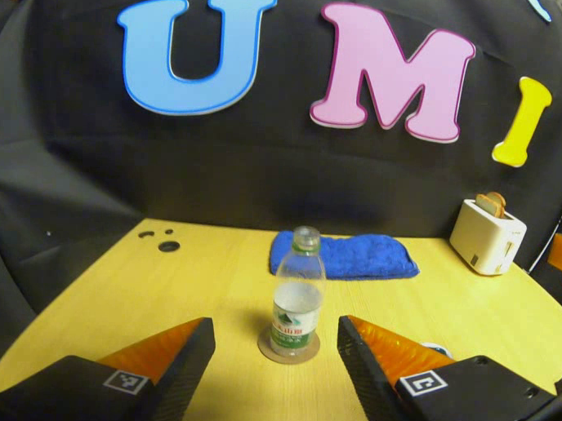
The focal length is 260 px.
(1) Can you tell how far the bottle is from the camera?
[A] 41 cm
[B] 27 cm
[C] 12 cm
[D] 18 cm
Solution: B
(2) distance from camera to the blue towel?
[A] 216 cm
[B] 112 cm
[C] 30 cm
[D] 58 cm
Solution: D
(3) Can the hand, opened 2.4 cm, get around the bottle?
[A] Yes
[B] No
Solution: B
